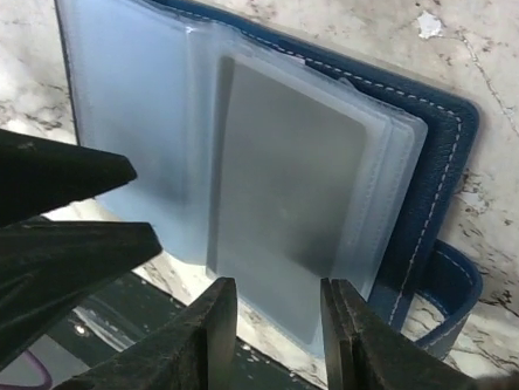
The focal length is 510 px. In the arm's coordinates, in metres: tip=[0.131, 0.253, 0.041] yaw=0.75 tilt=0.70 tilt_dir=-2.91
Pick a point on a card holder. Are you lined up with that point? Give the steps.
Card holder: at (295, 150)
Spot straight below the gripper: (311, 262)
Gap right in the image ~ -0.006 m
Gap up in the image ~ 0.036 m
Image right, in the arm's axes = (cos(yaw), sin(yaw)) = (cos(0.75), sin(0.75)) = (0.732, 0.682)
Image up, in the arm's axes = (-sin(yaw), cos(yaw)) = (-0.682, 0.732)
Move = gap right * image right + gap up * image up = -0.006 * (0.732, 0.682) + 0.036 * (-0.682, 0.732) = (-0.029, 0.022) m
Goal = tip + move = (0.131, 0.253) + (-0.029, 0.022) = (0.102, 0.275) m
Length of the move = sqrt((-0.029)**2 + 0.022**2) = 0.036 m
Lined up (within 0.02 m)? 0.036 >= 0.02, so no
